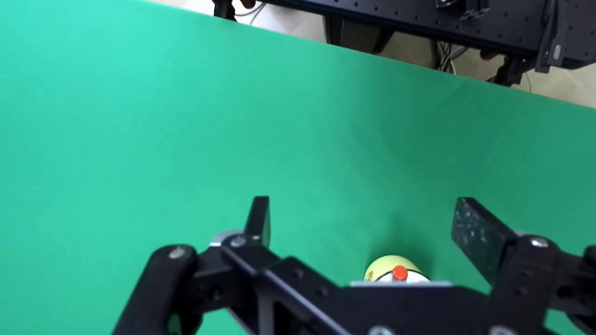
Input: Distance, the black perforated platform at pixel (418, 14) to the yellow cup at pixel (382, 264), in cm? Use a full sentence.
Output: As the crow flies, the black perforated platform at pixel (418, 14) to the yellow cup at pixel (382, 264) is 36.6 cm.
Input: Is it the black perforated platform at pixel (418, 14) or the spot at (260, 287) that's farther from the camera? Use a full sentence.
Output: Comparing the black perforated platform at pixel (418, 14) with the spot at (260, 287), the object at greater depth is the black perforated platform at pixel (418, 14).
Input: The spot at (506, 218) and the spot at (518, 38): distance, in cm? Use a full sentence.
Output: The spot at (506, 218) and the spot at (518, 38) are 26.0 cm apart.
